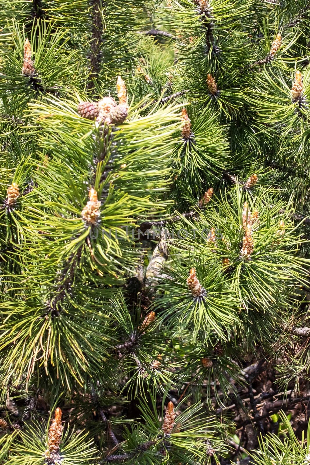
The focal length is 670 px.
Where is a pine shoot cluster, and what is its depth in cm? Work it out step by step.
Location: (28, 60)
Opposite edges: (26, 38), (28, 76)
Size in the image = sqrt((28 - 26)^2 + (76 - 38)^2) = 38 px
True size: about 3.8 cm
Depth = focal length * true size / size in the image = 670 * 3.8 / 38 = 67.0 cm
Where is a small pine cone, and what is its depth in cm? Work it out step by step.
Location: (55, 432)
Opposite edges: (52, 453), (58, 407)
Size in the image = sqrt((58 - 52)^2 + (453 - 407)^2) = 46 px
True size: about 4.2 cm
Depth = focal length * true size / size in the image = 670 * 4.2 / 46 = 61.2 cm
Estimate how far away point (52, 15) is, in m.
0.73
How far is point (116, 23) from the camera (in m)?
0.77
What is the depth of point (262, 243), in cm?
66.3
